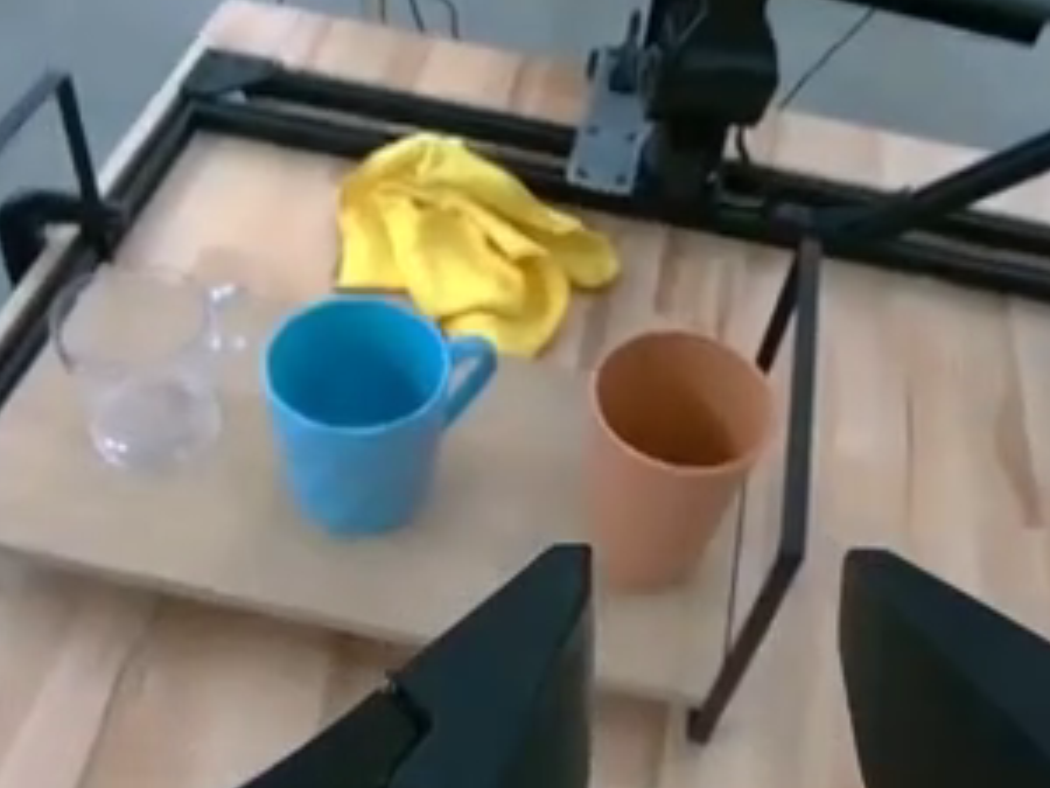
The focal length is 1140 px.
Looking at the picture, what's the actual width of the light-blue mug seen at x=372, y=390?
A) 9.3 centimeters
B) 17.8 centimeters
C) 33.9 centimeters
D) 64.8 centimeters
A)

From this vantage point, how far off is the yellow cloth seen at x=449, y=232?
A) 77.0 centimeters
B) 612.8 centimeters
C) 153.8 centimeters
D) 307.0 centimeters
A)

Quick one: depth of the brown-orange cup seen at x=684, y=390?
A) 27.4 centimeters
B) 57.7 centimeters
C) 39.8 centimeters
B)

